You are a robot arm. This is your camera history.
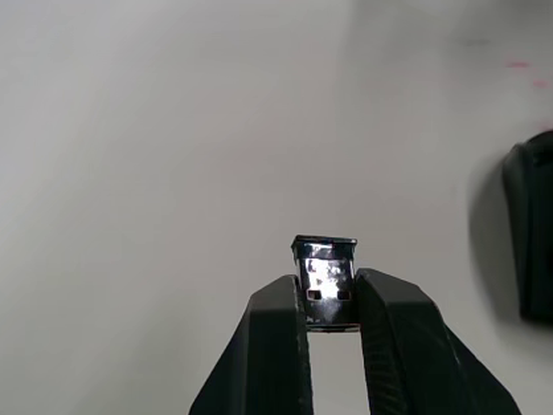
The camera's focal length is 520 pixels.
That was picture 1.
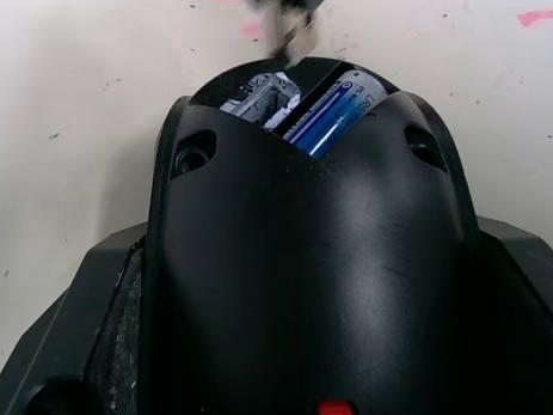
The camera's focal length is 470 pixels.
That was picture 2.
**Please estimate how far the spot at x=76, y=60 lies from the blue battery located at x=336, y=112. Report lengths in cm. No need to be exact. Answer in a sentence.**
Taking depth into account, the spot at x=76, y=60 and the blue battery located at x=336, y=112 are 8 cm apart.

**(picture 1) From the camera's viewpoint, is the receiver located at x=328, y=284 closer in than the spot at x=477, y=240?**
Yes.

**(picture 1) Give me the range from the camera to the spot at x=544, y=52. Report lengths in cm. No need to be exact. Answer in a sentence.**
The spot at x=544, y=52 appears at a camera distance of 29 cm.

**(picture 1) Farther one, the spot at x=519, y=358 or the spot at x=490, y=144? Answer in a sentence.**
Of the pair the spot at x=519, y=358 and the spot at x=490, y=144, the one farther out is the spot at x=490, y=144.

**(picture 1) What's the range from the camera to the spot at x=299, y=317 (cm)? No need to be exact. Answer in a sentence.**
Along the camera's viewing axis, the spot at x=299, y=317 is 8 cm out.

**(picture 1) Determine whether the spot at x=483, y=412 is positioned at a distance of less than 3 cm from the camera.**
No.

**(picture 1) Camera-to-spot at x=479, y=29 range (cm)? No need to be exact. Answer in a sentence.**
Looking through the camera, the spot at x=479, y=29 is about 31 cm away.

